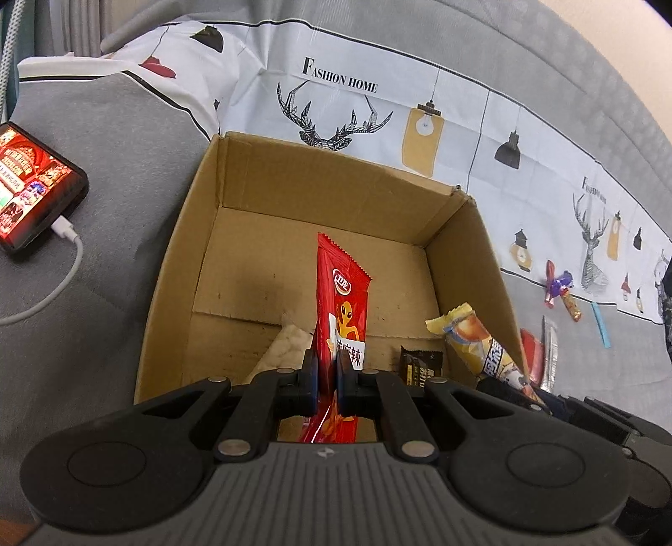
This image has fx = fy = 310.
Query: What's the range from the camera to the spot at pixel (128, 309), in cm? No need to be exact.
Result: Close to 20 cm.
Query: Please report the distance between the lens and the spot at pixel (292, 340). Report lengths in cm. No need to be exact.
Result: About 26 cm from the camera.
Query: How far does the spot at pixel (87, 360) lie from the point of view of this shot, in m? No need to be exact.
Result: Depth: 0.16 m.
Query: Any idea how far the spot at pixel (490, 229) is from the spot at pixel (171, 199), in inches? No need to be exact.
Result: roughly 19 in
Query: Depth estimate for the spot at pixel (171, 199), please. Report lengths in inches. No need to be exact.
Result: It's roughly 9 in from the lens.
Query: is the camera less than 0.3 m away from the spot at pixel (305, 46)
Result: no
